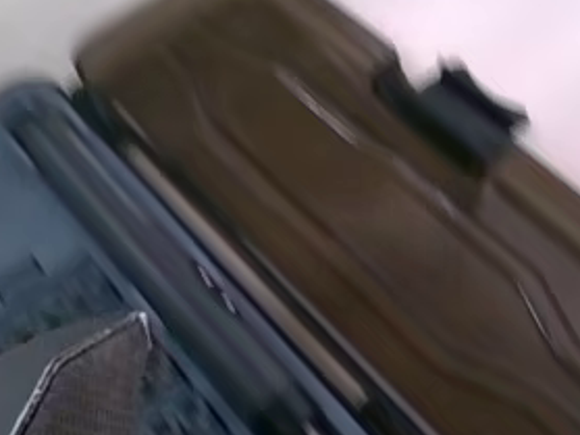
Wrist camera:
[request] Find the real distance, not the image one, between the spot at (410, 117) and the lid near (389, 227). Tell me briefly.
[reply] Looks like 4.0 centimeters.
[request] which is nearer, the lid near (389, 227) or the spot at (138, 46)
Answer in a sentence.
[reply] The lid near (389, 227) is closer.
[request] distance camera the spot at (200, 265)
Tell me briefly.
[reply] Looks like 22.8 centimeters.
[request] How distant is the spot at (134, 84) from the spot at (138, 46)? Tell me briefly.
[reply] Looks like 1.8 centimeters.
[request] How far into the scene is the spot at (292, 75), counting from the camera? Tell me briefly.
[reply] Approximately 27.2 centimeters.
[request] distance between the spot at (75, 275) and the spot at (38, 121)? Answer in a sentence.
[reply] I get 6.1 centimeters.
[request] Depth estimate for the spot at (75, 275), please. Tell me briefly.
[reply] About 22.9 centimeters.
